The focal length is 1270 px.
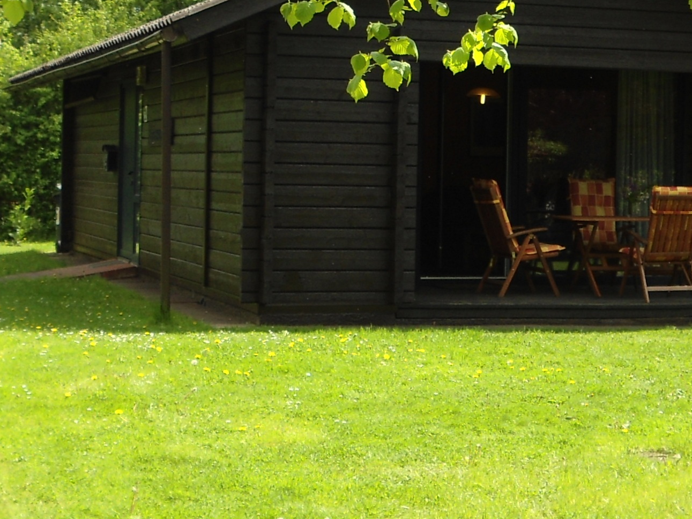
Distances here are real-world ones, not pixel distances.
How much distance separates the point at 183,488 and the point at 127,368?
3014 millimetres

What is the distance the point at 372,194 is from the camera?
1145 centimetres

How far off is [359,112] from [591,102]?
3378mm

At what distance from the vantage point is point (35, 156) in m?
21.6

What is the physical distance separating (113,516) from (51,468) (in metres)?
0.82

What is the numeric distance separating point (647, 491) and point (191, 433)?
93.9 inches

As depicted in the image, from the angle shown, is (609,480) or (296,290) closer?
(609,480)

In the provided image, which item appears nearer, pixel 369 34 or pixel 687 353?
pixel 369 34

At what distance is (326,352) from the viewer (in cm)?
942

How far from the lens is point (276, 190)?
36.9ft

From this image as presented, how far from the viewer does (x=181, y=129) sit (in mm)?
13624

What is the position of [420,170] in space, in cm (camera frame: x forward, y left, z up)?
(1381, -82, 98)

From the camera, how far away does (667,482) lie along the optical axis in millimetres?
5713

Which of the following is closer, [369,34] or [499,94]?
[369,34]

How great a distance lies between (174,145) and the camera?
1393 centimetres

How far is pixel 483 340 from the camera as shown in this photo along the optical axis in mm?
10237

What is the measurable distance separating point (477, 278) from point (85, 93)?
7.64 metres

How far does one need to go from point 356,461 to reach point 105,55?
814cm

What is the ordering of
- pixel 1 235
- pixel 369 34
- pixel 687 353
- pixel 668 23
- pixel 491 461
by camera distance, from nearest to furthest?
pixel 369 34 < pixel 491 461 < pixel 687 353 < pixel 668 23 < pixel 1 235

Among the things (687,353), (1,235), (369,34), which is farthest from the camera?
(1,235)

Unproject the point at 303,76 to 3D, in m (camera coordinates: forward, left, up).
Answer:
(11.21, 0.38, 1.62)

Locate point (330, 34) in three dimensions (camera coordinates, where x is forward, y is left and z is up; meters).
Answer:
(11.24, 0.13, 2.02)

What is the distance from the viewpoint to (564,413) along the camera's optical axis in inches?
289
